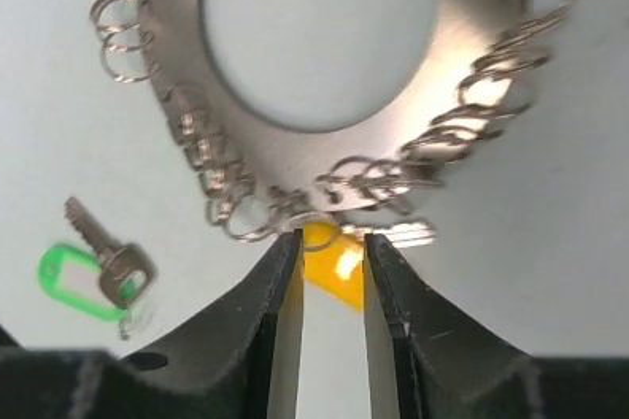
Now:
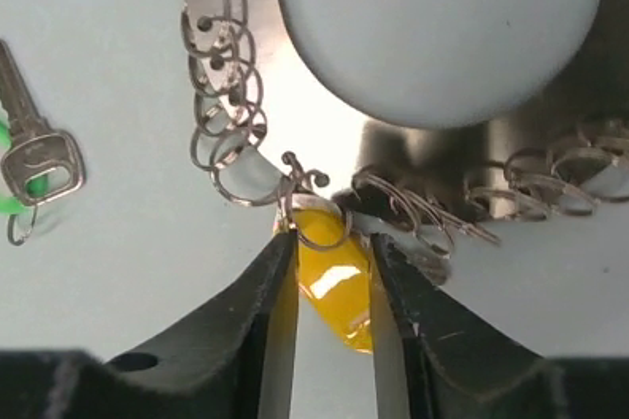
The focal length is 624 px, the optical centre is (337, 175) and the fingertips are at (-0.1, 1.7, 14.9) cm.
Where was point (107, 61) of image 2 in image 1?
[137, 181]
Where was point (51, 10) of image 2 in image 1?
[91, 162]
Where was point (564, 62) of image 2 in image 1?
[435, 20]
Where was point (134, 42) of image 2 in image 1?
[146, 158]
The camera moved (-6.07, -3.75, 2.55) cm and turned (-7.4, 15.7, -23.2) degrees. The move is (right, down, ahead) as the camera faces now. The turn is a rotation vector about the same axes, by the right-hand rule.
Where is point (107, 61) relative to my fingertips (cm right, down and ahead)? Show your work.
Match in image 1: (137, 181)
Lens distortion: small
Without the rotation = (137, 181) rotated by (7.4, -15.7, 23.2) degrees = (-42, -33)
Shift in x = -42 - 107 = -149 px
Pixels from centre = -42 - 337 = -379 px
Depth = (focal length · move right - pixels from centre · move ahead) / shift = (624 · (-6.07) - (-379) · 2.55) / (-149) = (-3787.68 - (-966.45)) / (-149) = -2821.23 / (-149) = 18.9 cm
Right of the camera = (x - centre x) · depth / focal length = (107 - 337) · 18.9 / 624 = -7.0 cm
Down from the camera = (y - centre y) · depth / focal length = (61 - 175) · 18.9 / 624 = -3.5 cm
From the fingertips = (right, down, depth) - fingertips = (-7.0, -3.5, 18.9) - (-0.1, 1.7, 14.9) = (-6.9, -5.2, 4.0) cm
Between the fingers? no
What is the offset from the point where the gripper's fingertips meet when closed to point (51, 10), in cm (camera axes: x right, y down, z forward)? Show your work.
Match in image 1: (91, 162)
Lens distortion: small
Without the rotation = (91, 162) rotated by (7.4, -15.7, 23.2) degrees = (-91, -80)
Shift in x = -91 - 51 = -142 px
Pixels from centre = -91 - 337 = -428 px
Depth = (focal length · move right - pixels from centre · move ahead) / shift = (624 · (-6.07) - (-428) · 2.55) / (-142) = (-3787.68 - (-1091.4)) / (-142) = -2696.28 / (-142) = 19.0 cm
Right of the camera = (x - centre x) · depth / focal length = (51 - 337) · 19.0 / 624 = -8.7 cm
Down from the camera = (y - centre y) · depth / focal length = (10 - 175) · 19.0 / 624 = -5.0 cm
From the fingertips = (right, down, depth) - fingertips = (-8.7, -5.0, 19.0) - (-0.1, 1.7, 14.9) = (-8.6, -6.7, 4.1) cm
Between the fingers? no
